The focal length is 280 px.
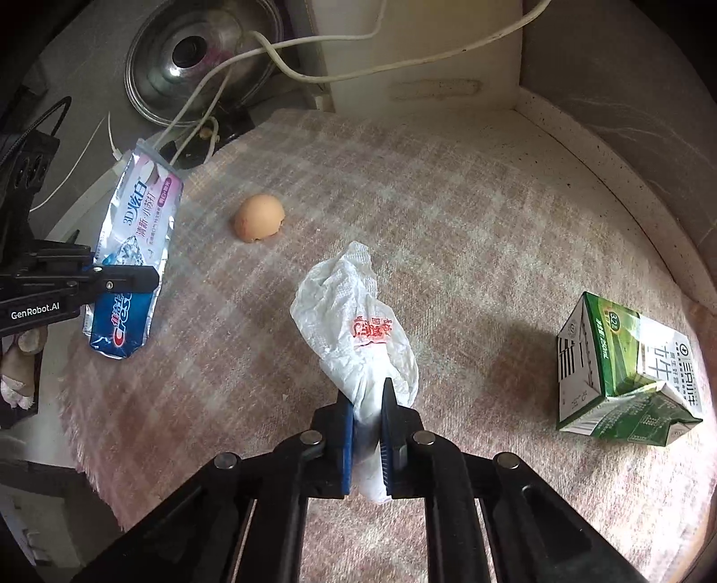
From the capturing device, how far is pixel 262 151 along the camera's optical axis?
0.852ft

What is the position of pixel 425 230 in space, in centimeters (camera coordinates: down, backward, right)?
(-5.6, -18.4, 4.5)

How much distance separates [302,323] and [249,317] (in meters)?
0.074

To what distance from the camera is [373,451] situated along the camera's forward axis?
96 millimetres

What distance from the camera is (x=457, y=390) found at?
0.443 feet

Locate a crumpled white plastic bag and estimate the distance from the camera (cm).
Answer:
(354,323), 11.2 cm

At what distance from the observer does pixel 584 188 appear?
203 millimetres

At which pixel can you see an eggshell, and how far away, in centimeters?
(259, 218), 18.4 centimeters

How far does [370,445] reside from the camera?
96 mm

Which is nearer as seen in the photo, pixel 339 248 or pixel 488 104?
pixel 339 248

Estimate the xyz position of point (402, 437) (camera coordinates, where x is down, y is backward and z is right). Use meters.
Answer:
(0.040, -0.079, 0.013)

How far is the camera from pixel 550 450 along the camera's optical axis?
109 mm

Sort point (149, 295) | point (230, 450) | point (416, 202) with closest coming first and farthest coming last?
1. point (230, 450)
2. point (149, 295)
3. point (416, 202)

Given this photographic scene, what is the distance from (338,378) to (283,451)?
3.7cm

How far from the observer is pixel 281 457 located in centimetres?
6.9

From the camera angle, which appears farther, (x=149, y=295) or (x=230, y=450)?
(x=149, y=295)

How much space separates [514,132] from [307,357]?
34.8 centimetres

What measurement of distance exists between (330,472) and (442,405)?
3.21 inches

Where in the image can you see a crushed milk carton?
[623,372]

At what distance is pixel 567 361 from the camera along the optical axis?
11.6 cm
